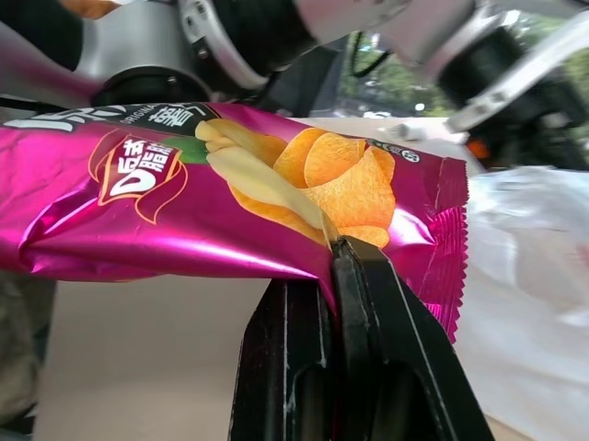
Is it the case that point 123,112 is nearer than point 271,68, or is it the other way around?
point 123,112

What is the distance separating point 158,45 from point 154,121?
132 mm

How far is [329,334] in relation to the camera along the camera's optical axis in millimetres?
60

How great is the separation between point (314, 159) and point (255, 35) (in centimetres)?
11.6

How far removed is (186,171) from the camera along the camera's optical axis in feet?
0.270

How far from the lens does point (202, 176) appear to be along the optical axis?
81mm

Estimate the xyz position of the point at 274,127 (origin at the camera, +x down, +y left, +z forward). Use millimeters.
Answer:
(-35, 6, 138)

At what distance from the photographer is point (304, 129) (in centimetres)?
13.7

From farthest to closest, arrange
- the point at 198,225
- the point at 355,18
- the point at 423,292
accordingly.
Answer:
the point at 355,18 > the point at 423,292 > the point at 198,225

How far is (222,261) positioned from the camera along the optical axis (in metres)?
0.065

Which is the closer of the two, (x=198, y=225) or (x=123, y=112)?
(x=198, y=225)

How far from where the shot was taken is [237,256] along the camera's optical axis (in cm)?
6.5

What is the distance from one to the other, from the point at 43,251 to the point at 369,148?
103mm

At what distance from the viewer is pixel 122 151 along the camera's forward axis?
3.34 inches

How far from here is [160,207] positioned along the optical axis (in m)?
0.072

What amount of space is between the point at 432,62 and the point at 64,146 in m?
0.208

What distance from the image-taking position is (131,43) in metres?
0.211

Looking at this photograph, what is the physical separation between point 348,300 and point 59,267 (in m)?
0.057

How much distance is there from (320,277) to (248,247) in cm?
1.4

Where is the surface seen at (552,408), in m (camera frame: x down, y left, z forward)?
(0.120, -0.168, 0.228)

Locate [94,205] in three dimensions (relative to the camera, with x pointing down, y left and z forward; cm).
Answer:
(-0.3, 3.9, 7.2)

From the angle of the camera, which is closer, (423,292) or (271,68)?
(423,292)

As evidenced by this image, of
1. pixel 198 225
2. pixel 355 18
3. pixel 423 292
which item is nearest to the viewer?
pixel 198 225
